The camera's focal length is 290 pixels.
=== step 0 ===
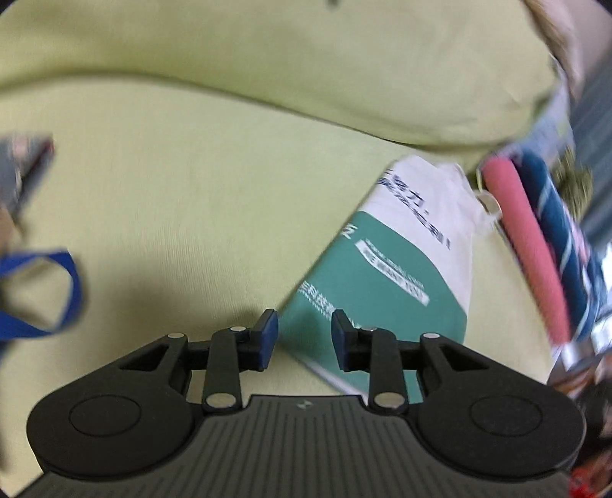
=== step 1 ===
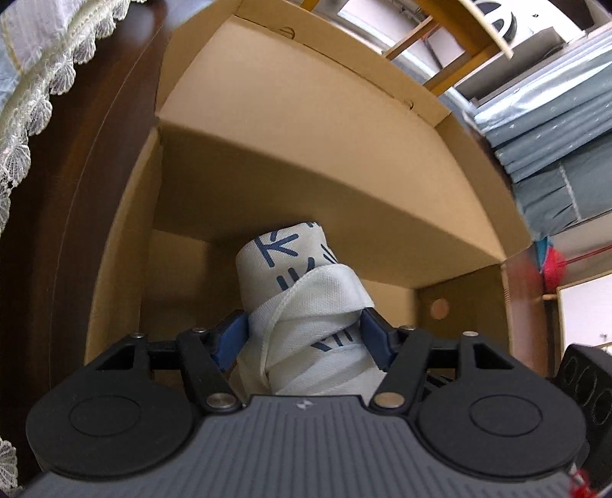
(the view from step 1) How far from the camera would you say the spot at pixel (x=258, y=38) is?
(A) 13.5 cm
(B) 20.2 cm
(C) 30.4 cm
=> (B)
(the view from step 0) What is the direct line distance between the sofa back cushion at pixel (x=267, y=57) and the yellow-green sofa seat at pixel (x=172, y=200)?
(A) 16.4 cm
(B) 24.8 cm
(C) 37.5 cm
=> (B)
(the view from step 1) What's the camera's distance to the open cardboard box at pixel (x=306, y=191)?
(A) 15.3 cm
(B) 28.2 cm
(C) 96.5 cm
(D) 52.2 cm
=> (A)
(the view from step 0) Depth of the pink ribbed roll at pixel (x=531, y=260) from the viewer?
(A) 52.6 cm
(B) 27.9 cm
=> (A)
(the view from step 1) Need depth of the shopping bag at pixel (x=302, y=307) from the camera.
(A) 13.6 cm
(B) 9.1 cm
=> (A)
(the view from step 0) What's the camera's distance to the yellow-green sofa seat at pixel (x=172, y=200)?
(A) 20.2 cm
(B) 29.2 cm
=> (A)
